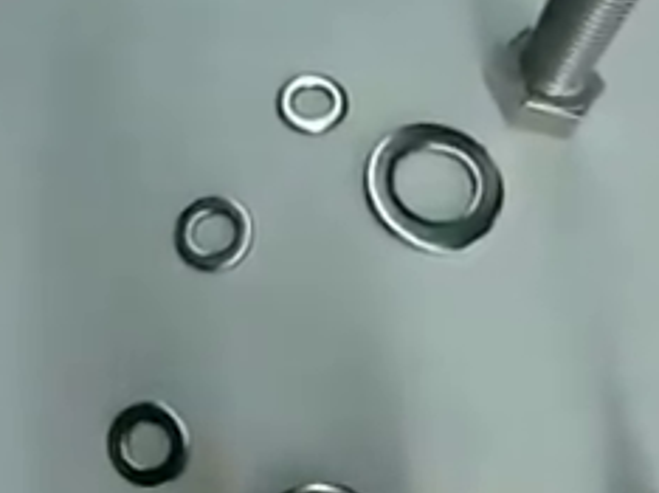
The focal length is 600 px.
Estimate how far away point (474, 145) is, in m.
0.149
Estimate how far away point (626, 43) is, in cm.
16.3
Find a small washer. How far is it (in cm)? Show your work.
Position in the image: (206, 257)
Opposite edges: (176, 235), (252, 235)
Apparent size = 252 - 176 = 76 px
Physical size ≈ 1.9 cm
Distance from the camera = focal length * physical size / apparent size = 600 * 1.9 / 76 = 15.0 cm
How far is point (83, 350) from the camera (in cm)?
13.5
